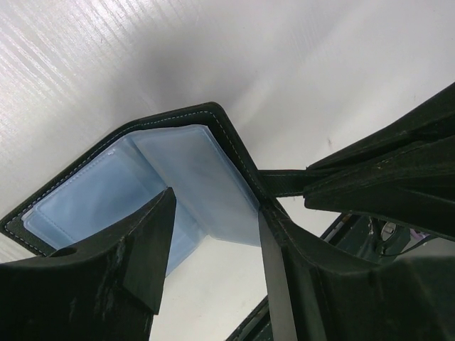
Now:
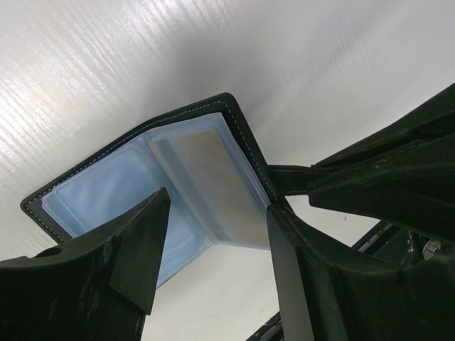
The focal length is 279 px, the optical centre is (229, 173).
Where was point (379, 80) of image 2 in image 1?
[342, 77]
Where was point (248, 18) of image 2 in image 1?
[222, 17]
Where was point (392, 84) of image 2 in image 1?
[353, 80]
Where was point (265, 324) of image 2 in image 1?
[247, 317]
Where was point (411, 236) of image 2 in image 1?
[371, 220]
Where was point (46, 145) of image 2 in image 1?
[11, 154]
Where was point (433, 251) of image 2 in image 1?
[389, 232]
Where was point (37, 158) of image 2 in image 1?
[1, 169]
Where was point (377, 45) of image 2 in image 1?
[339, 44]
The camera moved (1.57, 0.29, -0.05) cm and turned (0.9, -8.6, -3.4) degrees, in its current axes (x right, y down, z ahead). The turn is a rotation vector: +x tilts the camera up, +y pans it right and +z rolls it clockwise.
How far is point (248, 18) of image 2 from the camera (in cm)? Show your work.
Same point in image 1: (222, 17)
Lens distortion: small
Without the rotation = (222, 17) rotated by (-0.9, 8.6, 3.4) degrees = (273, 22)
Shift in x = 273 - 248 = 25 px
Pixels from centre = 273 - 229 = 44 px
Depth = (focal length · move right - pixels from centre · move ahead) / shift = (279 · 1.57 - 44 · (-0.05)) / 25 = (438.03 - (-2.2)) / 25 = 440.23 / 25 = 17.6 cm
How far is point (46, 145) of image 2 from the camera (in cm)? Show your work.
Same point in image 1: (11, 154)
Lens distortion: small
Without the rotation = (11, 154) rotated by (-0.9, 8.6, 3.4) degrees = (73, 150)
Shift in x = 73 - 46 = 27 px
Pixels from centre = 73 - 229 = -156 px
Depth = (focal length · move right - pixels from centre · move ahead) / shift = (279 · 1.57 - (-156) · (-0.05)) / 27 = (438.03 - 7.8) / 27 = 430.23 / 27 = 15.9 cm
